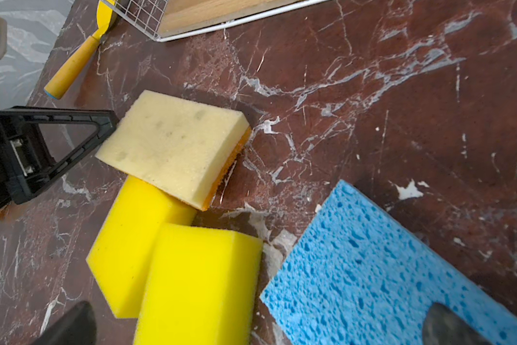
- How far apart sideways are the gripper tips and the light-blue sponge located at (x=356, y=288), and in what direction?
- The side-to-side move that centers the gripper on the light-blue sponge located at (x=356, y=288) is 0.049m right.
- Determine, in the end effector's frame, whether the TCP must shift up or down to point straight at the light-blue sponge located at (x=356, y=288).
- In the tool frame, pointing straight at the light-blue sponge located at (x=356, y=288) requires the gripper to move down.
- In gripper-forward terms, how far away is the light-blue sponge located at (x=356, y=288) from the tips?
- The forward offset of the light-blue sponge located at (x=356, y=288) from the gripper's fingertips along the approach axis is 0.044m.
